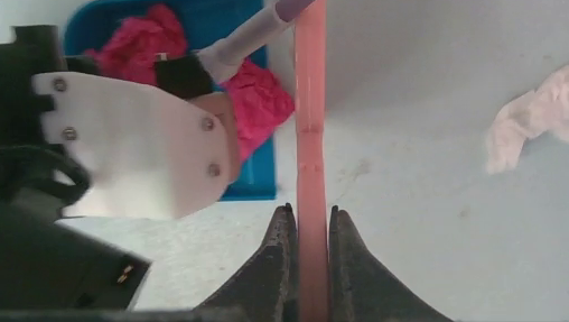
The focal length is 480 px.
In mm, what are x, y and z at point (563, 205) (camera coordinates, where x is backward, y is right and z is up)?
(-288, 175, -28)

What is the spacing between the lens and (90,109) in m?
0.19

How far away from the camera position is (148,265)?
137 millimetres

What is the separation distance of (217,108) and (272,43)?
94mm

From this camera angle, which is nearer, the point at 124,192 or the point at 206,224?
the point at 124,192

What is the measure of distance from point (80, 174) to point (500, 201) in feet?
0.78

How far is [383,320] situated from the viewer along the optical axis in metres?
0.07

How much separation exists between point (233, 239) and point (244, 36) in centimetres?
17.7

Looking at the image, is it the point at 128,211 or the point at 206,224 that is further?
the point at 206,224

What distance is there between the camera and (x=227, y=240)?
0.32 metres

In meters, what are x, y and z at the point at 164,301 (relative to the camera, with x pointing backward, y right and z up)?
(-0.334, -0.081, -0.095)

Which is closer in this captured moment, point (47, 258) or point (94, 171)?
point (47, 258)

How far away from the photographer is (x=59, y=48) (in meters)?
0.20

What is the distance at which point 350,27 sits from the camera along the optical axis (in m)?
0.28

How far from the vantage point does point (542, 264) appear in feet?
0.98

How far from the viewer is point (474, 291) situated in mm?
308

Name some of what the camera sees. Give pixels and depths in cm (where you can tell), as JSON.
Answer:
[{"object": "white scrap", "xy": [547, 115], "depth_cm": 27.7}, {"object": "pink brush handle", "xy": [310, 107]}]

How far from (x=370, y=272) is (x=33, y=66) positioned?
0.16m
